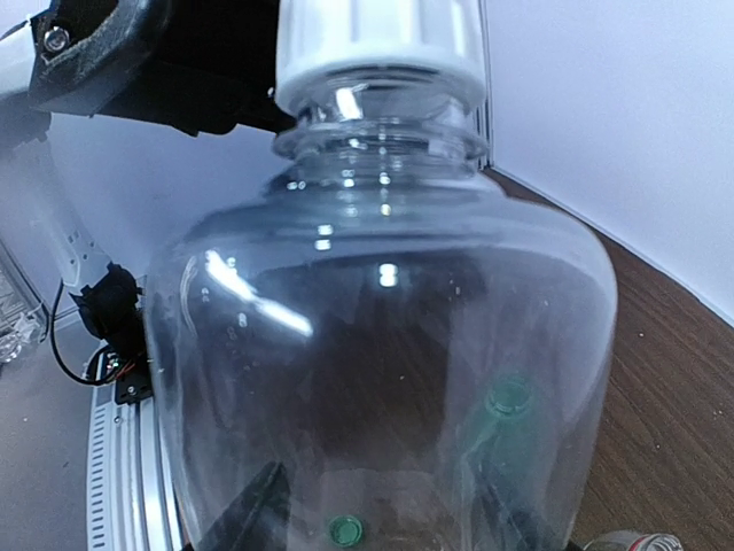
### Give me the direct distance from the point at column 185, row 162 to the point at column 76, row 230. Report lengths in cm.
The estimated distance from the point at column 76, row 230 to the point at column 185, row 162 is 27.2 cm.

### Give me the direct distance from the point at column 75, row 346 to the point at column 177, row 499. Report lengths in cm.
The estimated distance from the point at column 177, row 499 to the point at column 75, row 346 is 39.6 cm.

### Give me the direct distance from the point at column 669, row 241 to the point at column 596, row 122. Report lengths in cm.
The estimated distance from the point at column 596, row 122 to the point at column 669, row 241 is 22.1 cm.

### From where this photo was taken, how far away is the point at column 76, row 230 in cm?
In camera coordinates, the point at column 76, row 230 has a depth of 37.3 cm.

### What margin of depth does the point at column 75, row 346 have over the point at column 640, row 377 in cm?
How much farther the point at column 75, row 346 is than the point at column 640, row 377 from the camera: 18.3 cm.

